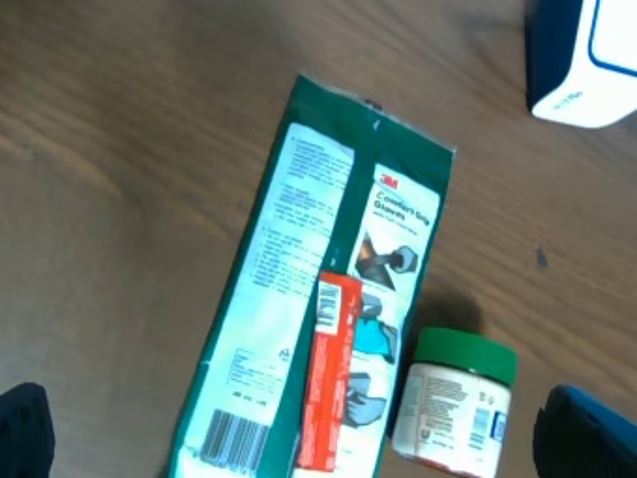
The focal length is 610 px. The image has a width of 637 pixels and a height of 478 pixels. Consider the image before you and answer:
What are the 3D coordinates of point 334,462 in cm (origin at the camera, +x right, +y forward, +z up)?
(0.9, 39.4, -14.0)

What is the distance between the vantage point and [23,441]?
0.088 metres

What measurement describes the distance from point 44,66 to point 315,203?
0.196 meters

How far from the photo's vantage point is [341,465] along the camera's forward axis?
39.8cm

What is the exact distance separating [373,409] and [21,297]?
233 millimetres

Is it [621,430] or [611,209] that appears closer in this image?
[621,430]

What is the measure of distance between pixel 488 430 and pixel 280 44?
29.6cm

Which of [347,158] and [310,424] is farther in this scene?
[347,158]

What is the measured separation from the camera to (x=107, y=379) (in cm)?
36.1

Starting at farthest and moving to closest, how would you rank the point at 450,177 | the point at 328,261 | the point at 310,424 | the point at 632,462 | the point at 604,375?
the point at 604,375
the point at 450,177
the point at 328,261
the point at 310,424
the point at 632,462

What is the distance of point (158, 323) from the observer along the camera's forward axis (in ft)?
1.238

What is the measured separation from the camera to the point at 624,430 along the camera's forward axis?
0.261ft

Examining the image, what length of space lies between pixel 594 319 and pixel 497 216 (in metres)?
0.124

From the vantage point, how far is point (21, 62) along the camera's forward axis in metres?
0.364

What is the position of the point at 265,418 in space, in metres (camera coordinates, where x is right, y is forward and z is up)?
(-0.034, 0.381, -0.110)

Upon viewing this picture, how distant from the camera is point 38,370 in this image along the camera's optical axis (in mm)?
346

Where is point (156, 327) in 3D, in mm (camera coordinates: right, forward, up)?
(-101, 377, -54)

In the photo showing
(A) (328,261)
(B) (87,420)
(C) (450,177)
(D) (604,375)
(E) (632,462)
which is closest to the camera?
(E) (632,462)

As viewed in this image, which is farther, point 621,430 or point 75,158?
point 75,158

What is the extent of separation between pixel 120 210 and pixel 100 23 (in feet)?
0.414

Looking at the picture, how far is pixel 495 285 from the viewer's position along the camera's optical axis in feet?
1.590

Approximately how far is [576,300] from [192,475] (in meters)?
0.337

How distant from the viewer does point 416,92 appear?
48.1 cm
